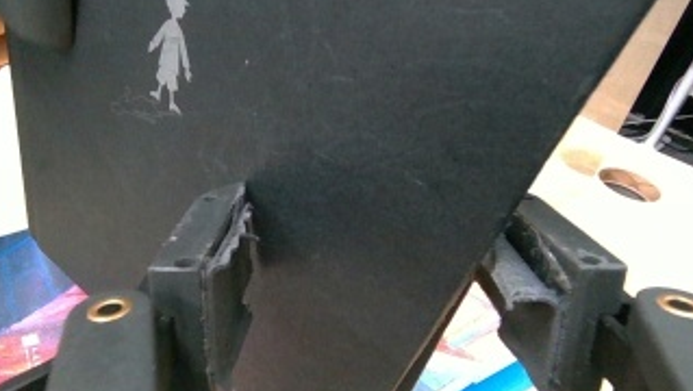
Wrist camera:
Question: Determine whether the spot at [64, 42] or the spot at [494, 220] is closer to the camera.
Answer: The spot at [494, 220]

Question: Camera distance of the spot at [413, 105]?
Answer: Around 83 millimetres

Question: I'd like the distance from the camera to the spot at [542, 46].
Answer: Around 70 millimetres

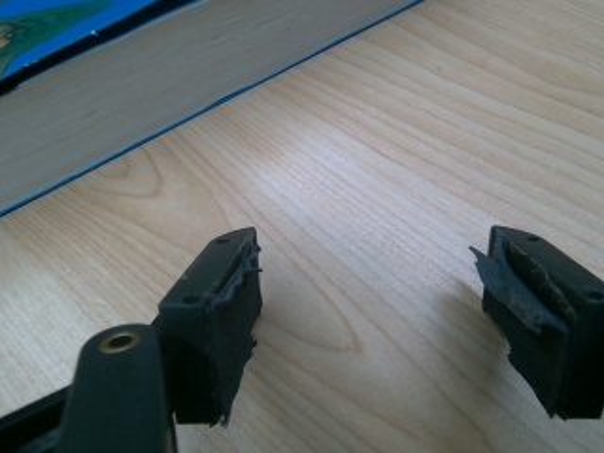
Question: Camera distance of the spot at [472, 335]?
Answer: Around 100 millimetres

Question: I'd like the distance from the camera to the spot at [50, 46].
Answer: Around 106 millimetres

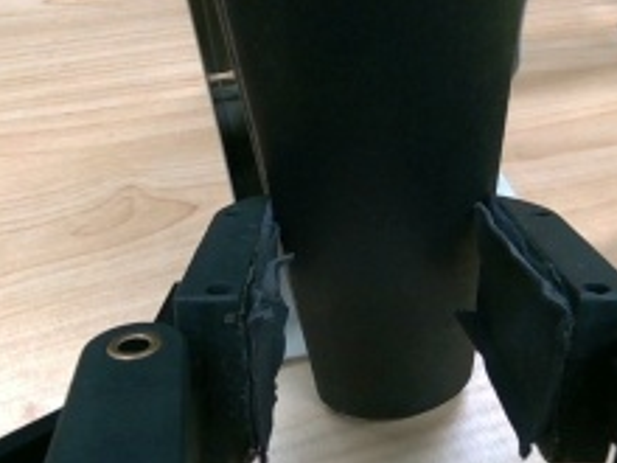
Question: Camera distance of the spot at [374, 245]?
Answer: Around 91 millimetres

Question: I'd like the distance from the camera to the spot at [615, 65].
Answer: Around 242 millimetres

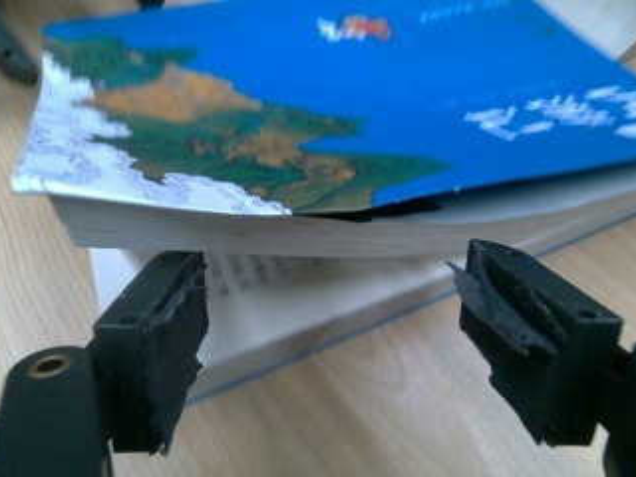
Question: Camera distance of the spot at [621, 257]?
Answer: Around 181 millimetres

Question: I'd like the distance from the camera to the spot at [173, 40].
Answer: Around 177 millimetres

